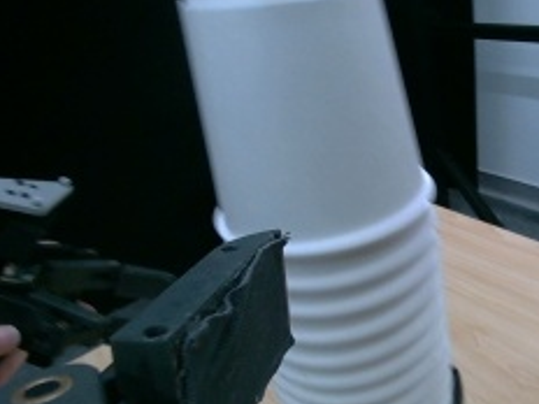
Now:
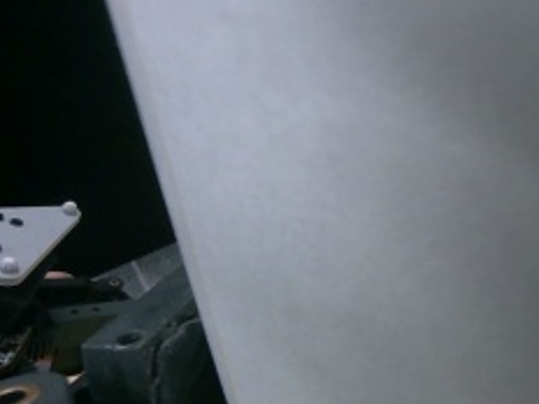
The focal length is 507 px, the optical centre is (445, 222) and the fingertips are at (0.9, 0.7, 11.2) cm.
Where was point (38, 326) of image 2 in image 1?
[44, 267]
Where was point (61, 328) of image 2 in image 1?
[58, 271]
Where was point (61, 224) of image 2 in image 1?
[60, 190]
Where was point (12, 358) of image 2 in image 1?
[33, 280]
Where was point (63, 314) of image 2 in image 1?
[59, 264]
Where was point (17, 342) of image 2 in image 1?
[35, 271]
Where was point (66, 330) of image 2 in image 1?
[62, 273]
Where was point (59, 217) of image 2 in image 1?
[57, 187]
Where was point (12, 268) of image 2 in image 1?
[39, 203]
